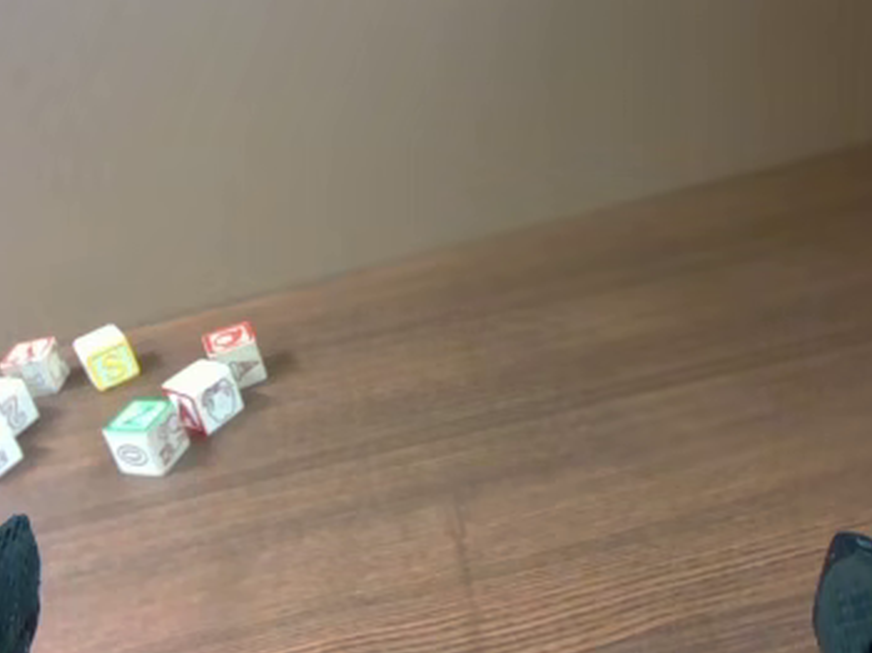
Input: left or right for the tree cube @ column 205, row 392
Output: Should be left.
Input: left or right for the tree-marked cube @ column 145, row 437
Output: Should be left.
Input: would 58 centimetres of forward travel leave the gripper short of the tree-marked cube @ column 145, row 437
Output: Nope.
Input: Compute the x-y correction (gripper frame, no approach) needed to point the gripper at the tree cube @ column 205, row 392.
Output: To line the gripper up with the tree cube @ column 205, row 392 in its own frame, it should move 13 centimetres to the left and 18 centimetres down.
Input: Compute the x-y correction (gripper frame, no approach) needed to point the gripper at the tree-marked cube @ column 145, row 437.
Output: It's 15 centimetres to the left and 19 centimetres down in the gripper's frame.
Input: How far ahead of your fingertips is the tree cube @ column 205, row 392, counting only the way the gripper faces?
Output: That'd be 32 centimetres.
